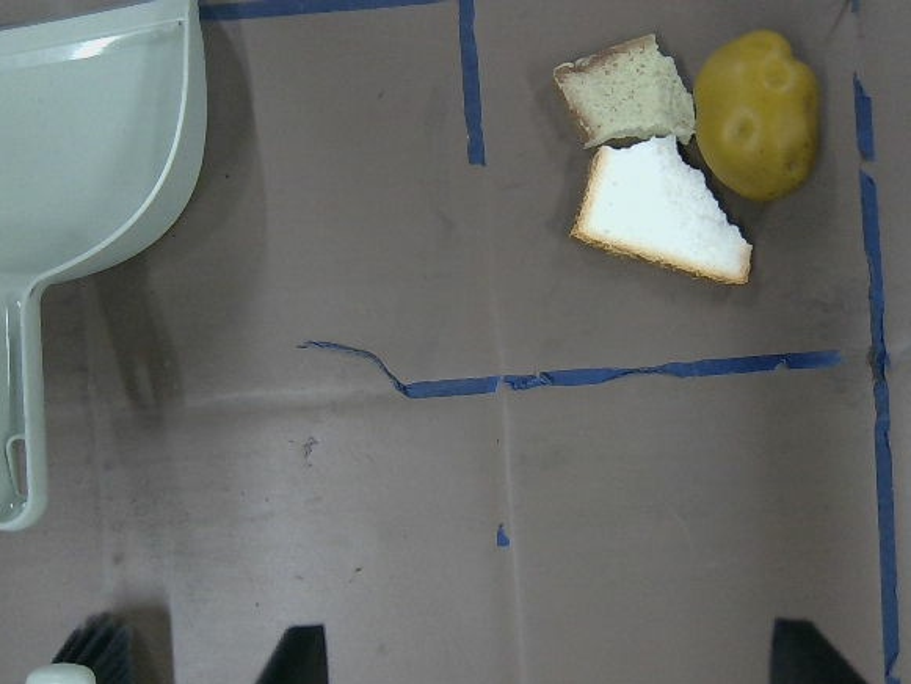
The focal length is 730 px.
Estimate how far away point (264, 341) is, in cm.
45.0
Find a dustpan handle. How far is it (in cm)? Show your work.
Location: (16, 479)
Edge pixels: (17, 291), (17, 529)
Apparent size = 529 − 291 = 238 px
True size ≈ 12.4 cm
Distance = focal length × true size ÷ apparent size = 730 × 12.4 ÷ 238 = 38.0 cm
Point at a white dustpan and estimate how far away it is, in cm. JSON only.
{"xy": [97, 98], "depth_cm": 44.0}
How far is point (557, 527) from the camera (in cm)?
45.4
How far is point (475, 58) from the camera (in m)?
0.44
